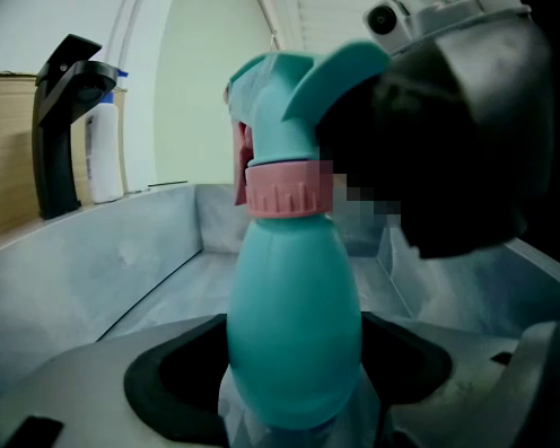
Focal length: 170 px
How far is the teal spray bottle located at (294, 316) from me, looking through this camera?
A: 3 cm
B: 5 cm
B
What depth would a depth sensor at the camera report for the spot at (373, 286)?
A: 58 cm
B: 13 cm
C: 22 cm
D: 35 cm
C
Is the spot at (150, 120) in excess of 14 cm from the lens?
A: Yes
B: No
A
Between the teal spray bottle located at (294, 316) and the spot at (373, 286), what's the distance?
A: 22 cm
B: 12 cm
A
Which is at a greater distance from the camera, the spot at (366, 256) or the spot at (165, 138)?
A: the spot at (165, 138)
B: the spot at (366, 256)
A
